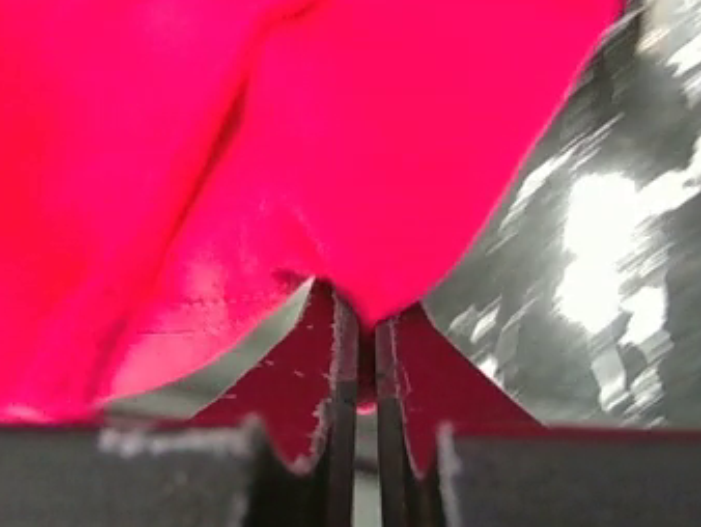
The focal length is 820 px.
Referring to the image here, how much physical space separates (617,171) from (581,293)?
0.132ft

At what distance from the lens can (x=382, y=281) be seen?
135mm

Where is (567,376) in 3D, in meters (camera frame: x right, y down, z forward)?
(0.069, 0.035, 0.260)

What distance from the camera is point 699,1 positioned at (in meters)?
0.204

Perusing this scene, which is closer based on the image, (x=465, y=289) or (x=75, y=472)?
(x=75, y=472)

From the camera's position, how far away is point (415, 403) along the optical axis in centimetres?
8.7

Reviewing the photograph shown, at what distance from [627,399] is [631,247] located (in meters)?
0.052

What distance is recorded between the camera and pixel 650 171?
0.226m

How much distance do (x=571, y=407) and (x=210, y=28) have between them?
0.530 ft

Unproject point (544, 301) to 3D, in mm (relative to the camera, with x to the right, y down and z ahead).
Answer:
(60, 12, 252)

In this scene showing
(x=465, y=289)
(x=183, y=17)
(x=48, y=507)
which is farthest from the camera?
(x=465, y=289)

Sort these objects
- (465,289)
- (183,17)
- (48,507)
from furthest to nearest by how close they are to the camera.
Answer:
(465,289)
(183,17)
(48,507)

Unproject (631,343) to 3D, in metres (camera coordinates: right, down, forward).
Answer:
(0.086, 0.024, 0.250)

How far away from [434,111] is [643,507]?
17.3 cm

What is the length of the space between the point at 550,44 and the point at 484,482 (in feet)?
0.625

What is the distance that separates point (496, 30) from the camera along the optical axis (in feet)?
0.674

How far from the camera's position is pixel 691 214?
0.228 metres

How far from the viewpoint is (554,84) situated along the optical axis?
209 mm

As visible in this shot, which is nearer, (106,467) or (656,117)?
(106,467)

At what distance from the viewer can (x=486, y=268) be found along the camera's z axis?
25.3 centimetres

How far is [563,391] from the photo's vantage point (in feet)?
0.862

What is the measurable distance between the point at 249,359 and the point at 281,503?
0.821 ft
